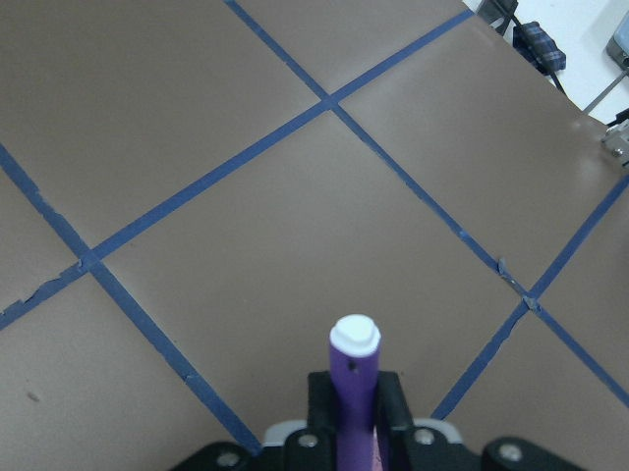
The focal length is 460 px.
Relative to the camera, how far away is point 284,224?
1.163ft

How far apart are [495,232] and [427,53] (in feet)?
0.662

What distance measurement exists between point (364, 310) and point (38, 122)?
279 millimetres

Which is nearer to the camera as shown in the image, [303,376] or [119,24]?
[303,376]

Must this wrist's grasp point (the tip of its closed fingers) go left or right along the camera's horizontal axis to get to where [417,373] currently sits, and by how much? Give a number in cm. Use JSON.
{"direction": "right", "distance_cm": 6.1}

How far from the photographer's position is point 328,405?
0.133 m

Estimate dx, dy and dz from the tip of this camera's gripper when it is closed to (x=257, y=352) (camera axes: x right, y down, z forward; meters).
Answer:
(-0.053, 0.022, 0.152)

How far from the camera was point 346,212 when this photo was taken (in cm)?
37.2

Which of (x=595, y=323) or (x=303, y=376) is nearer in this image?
(x=303, y=376)

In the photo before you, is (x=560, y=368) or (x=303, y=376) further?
(x=560, y=368)

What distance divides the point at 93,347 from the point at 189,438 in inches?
3.26

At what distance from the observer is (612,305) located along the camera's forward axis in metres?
0.405

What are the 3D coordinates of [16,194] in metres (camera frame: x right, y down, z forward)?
(-0.206, -0.029, 0.312)

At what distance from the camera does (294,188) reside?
1.210 feet

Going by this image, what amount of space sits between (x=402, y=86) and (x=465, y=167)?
10.0 centimetres

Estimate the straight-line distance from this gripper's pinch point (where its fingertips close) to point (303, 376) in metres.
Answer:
0.160

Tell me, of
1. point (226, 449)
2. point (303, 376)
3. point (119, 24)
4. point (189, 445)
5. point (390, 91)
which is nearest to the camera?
point (226, 449)

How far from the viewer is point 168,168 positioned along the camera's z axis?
348 mm

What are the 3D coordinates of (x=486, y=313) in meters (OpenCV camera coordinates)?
(0.137, 0.062, 0.369)

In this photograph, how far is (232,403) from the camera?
11.64 inches

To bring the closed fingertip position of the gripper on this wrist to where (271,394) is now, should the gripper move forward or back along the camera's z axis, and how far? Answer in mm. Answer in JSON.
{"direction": "forward", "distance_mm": 144}

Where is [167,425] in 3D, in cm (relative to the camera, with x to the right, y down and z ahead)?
(-9.3, 11.7, 28.2)

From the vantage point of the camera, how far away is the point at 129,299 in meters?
0.304

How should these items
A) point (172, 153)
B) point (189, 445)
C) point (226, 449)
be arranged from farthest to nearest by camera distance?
point (172, 153) → point (189, 445) → point (226, 449)

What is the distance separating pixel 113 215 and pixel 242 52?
0.190 meters

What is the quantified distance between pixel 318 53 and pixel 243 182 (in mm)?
162

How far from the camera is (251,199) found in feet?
1.166
